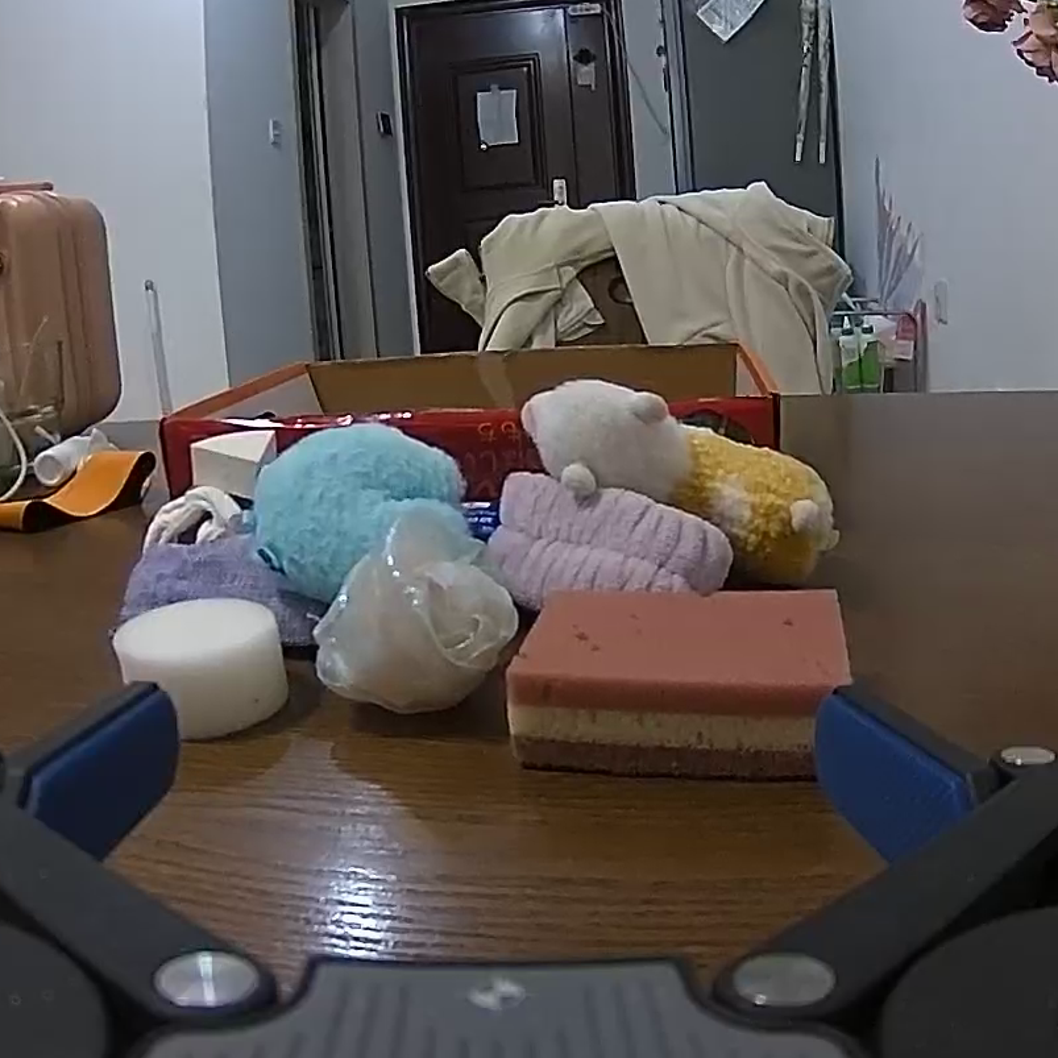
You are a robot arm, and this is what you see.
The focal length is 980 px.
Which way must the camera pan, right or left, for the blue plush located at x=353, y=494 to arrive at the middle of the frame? Left
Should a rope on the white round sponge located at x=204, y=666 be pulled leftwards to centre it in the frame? No
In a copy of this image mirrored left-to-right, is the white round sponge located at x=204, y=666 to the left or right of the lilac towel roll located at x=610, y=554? Right
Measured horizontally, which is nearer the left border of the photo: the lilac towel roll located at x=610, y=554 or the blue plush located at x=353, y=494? The blue plush
